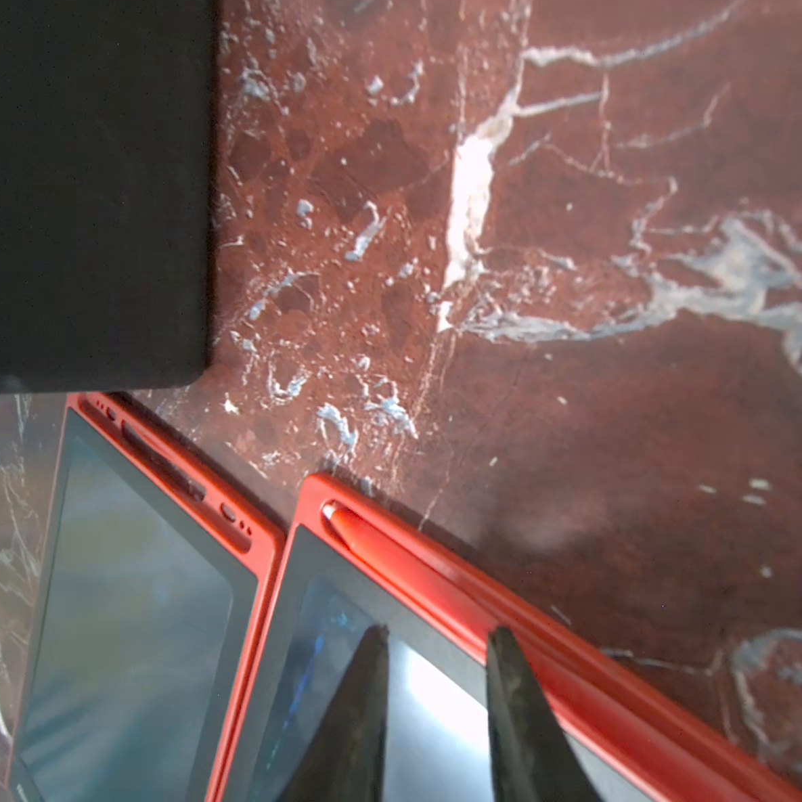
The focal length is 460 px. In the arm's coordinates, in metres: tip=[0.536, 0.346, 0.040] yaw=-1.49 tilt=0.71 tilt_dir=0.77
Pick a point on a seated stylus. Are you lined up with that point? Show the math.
Seated stylus: pixel (407, 553)
Going straight down, the gripper lands at: (463, 624)
Offset right in the image ≈ -0.016 m
Offset up in the image ≈ 0.013 m
Image right, in the arm's axes = (cos(yaw), sin(yaw)) = (cos(-1.49), sin(-1.49)) = (0.081, -0.997)
Image up, in the arm's axes = (-sin(yaw), cos(yaw)) = (0.997, 0.081)
Move = offset right * image right + offset up * image up = -0.016 * (0.081, -0.997) + 0.013 * (0.997, 0.081) = (0.012, 0.017) m
Goal = tip + move = (0.536, 0.346) + (0.012, 0.017) = (0.548, 0.363) m
Distance to move = sqrt(0.012^2 + 0.017^2) = 0.021 m
Lined up (within 0.02 m)? 0.021 >= 0.02, so no
